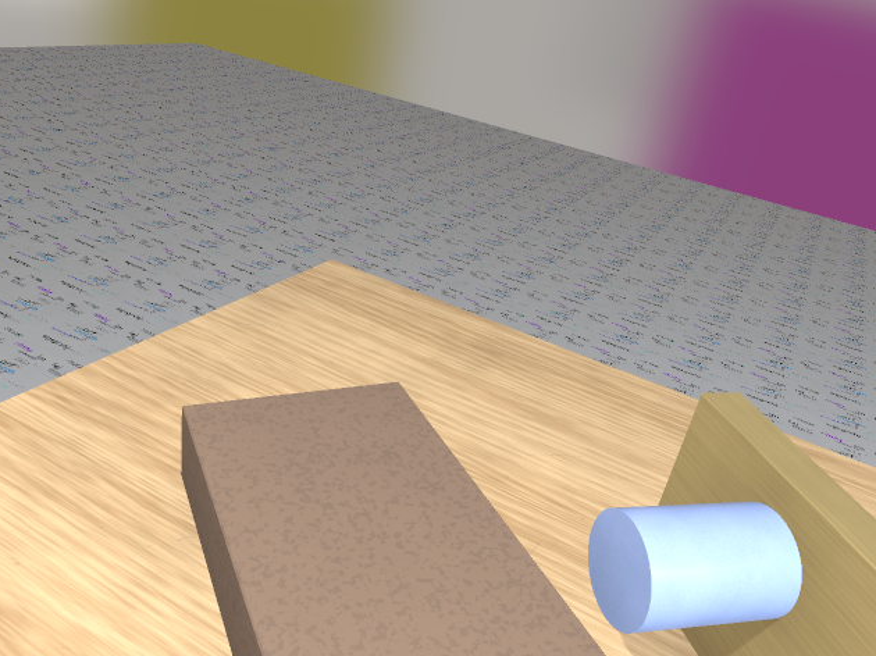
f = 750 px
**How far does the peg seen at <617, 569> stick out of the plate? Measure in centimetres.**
7 centimeters

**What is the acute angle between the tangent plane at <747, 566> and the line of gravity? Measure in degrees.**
42°

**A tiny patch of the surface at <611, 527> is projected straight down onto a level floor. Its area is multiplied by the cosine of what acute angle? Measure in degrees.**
90°

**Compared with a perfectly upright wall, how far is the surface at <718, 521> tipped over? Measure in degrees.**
88°

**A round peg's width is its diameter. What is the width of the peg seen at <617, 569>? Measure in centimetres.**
5 centimeters

